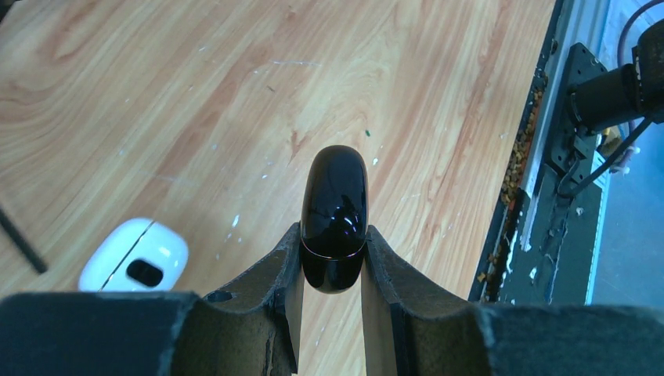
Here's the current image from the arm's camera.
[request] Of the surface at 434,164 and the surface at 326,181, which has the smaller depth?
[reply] Of the two, the surface at 434,164 and the surface at 326,181, the one nearest the camera is the surface at 326,181.
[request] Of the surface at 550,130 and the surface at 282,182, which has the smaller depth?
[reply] Of the two, the surface at 550,130 and the surface at 282,182, the one nearest the camera is the surface at 282,182.
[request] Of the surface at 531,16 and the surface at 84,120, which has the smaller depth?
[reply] Of the two, the surface at 531,16 and the surface at 84,120, the one nearest the camera is the surface at 84,120.
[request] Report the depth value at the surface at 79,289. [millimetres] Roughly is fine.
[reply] Along the camera's viewing axis, the surface at 79,289 is 184 mm out.
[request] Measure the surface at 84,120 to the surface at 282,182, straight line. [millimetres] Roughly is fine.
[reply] The 3D distance between the surface at 84,120 and the surface at 282,182 comes to 130 mm.
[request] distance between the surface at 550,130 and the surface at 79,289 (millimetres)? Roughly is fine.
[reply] As the crow flies, the surface at 550,130 to the surface at 79,289 is 468 mm.
